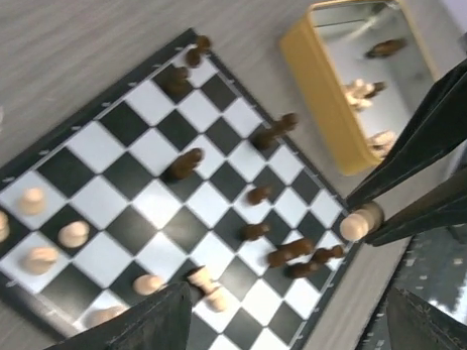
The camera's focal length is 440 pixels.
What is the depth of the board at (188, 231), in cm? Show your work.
True size ≈ 27.8 cm
Edge pixels: (52, 132), (314, 324)
Size in pixels = √((314 − 52)² + (324 − 132)²) = 325 px
Distance = focal length × true size / size in pixels = 440 × 27.8 / 325 = 37.6 cm
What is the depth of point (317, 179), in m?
0.47
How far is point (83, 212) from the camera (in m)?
0.33
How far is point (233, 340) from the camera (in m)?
0.38
